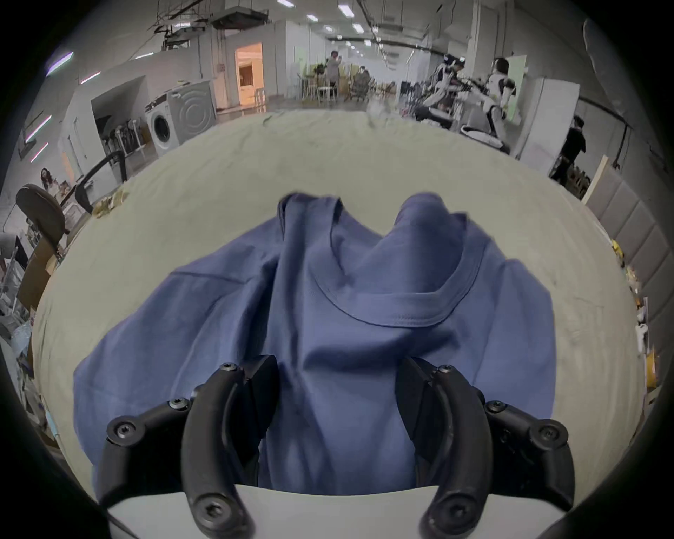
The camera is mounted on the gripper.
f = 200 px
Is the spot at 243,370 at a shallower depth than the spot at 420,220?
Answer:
yes
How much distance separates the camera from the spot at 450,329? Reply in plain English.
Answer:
The spot at 450,329 sits about 134 mm away.
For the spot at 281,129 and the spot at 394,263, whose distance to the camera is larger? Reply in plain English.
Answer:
The farther one is the spot at 281,129.
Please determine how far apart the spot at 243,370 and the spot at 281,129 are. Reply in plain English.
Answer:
Around 537 mm, point to point.
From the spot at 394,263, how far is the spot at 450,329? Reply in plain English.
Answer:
I get 69 mm.
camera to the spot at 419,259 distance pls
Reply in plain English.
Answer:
Estimated at 144 mm.
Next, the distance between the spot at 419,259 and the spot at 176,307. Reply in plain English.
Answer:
Around 211 mm.
